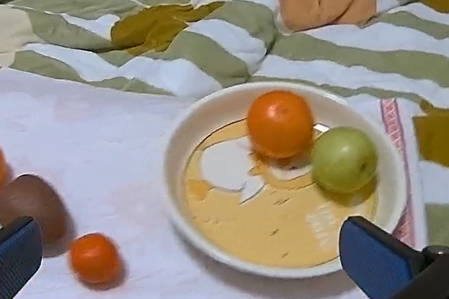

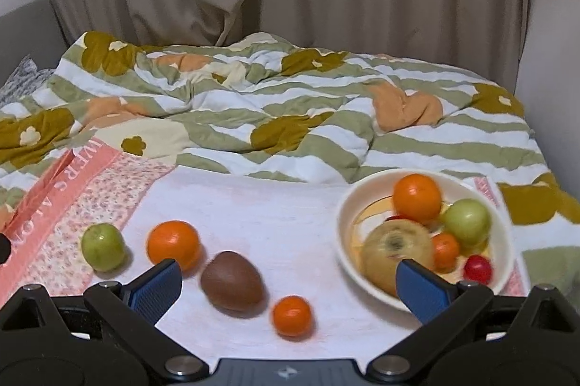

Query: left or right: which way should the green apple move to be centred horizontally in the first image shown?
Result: left
